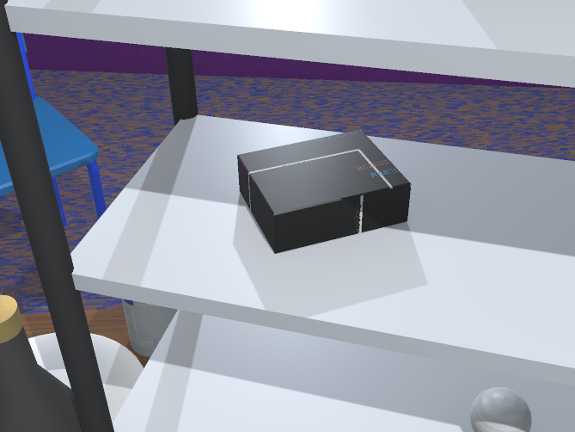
**Question:** How far are the ball at pixel (500, 412) and the box at pixel (322, 190) from each other in inches? Number only.
**Answer:** 8.1

**Question:** Work out how far the ball at pixel (500, 412) is from the camera's viewpoint. (Unit: inches) Number only.
**Answer:** 20.1

**Question:** Is the box at pixel (322, 190) further away from the camera than point (137, 315)? Answer yes or no.
**Answer:** no

